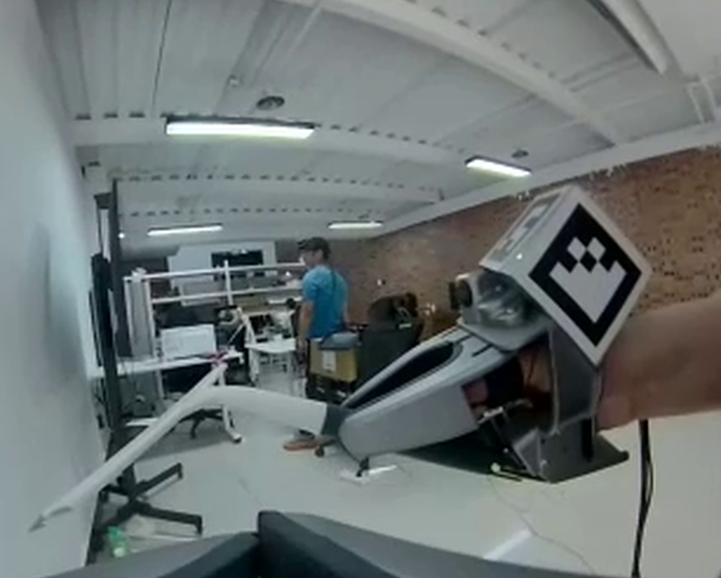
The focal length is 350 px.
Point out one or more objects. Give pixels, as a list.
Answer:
- squeegee [137,447]

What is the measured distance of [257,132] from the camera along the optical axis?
8.931ft

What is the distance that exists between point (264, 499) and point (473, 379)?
2041 millimetres

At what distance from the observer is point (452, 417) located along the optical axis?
0.18 meters

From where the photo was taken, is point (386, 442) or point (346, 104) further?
point (346, 104)

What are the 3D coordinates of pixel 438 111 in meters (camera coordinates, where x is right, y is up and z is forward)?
(0.892, 1.910, 3.867)

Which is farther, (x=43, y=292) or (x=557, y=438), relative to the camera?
(x=43, y=292)

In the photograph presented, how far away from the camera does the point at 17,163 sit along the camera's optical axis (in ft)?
3.04

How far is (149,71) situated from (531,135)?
4.43 meters

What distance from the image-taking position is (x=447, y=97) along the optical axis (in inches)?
140.89

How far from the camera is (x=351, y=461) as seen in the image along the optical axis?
2.33m

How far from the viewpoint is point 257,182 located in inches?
193.66

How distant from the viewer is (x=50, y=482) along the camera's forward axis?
79.7 cm

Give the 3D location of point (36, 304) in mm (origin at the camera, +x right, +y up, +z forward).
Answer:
(-1280, -14, 1039)

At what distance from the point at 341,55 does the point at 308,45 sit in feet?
1.01

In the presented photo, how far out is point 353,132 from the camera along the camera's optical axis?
13.501 ft

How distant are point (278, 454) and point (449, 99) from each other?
3719 millimetres

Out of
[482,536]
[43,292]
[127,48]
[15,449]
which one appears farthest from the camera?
[127,48]
